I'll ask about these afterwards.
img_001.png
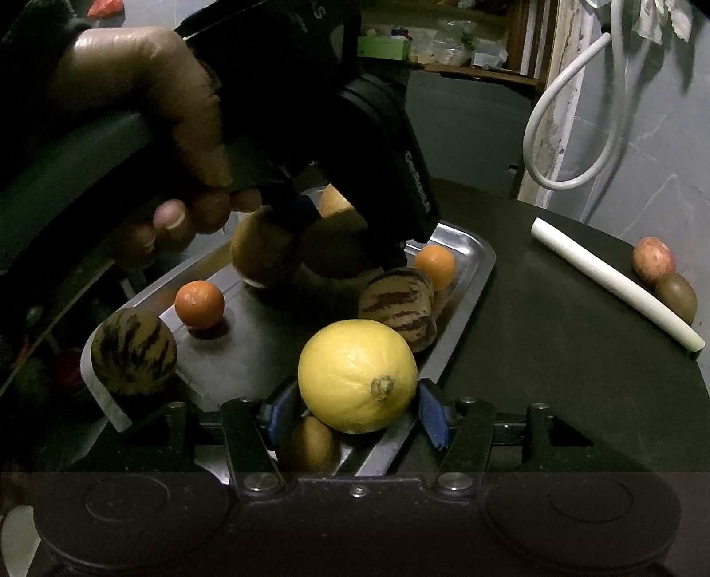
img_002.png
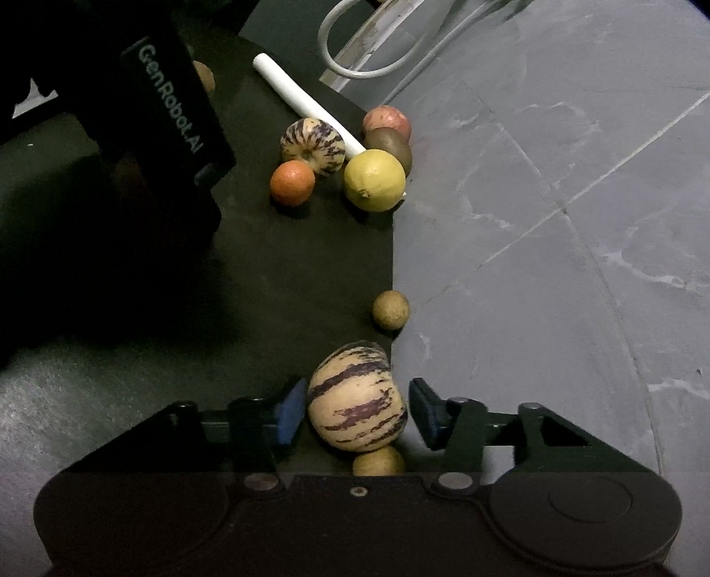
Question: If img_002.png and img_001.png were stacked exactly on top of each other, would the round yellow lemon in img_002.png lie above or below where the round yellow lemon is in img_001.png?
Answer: above

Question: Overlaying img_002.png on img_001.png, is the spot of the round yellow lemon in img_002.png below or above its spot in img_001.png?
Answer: above

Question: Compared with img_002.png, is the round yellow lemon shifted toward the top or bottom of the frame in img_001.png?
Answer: bottom

